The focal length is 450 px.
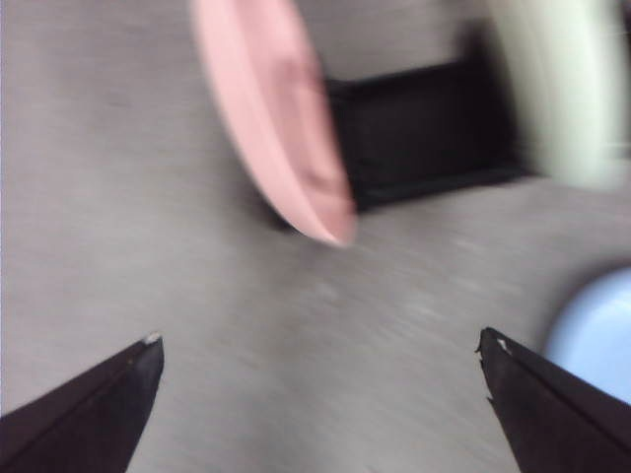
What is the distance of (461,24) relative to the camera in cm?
43.2

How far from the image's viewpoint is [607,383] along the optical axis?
33.6 centimetres

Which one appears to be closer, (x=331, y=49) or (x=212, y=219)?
(x=212, y=219)

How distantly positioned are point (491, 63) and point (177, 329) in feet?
1.048

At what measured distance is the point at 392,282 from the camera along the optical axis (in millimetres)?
372

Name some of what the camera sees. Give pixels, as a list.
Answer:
- pink plate (277, 118)

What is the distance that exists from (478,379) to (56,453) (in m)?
0.326

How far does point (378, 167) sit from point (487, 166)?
0.301ft

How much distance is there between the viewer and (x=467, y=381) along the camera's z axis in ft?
1.149

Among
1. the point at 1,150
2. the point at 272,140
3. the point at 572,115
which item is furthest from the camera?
the point at 1,150

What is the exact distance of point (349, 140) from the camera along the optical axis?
381mm

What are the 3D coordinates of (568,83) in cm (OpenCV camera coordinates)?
(12.3, -7.7, 22.6)

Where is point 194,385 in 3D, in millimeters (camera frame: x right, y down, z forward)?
(-103, 119, 360)

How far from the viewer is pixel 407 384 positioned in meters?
0.352

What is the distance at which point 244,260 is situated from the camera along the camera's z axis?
1.254 ft

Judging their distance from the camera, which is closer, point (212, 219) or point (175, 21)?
point (212, 219)

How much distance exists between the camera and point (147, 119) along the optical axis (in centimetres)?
41.8

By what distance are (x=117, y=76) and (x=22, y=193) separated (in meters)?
0.139
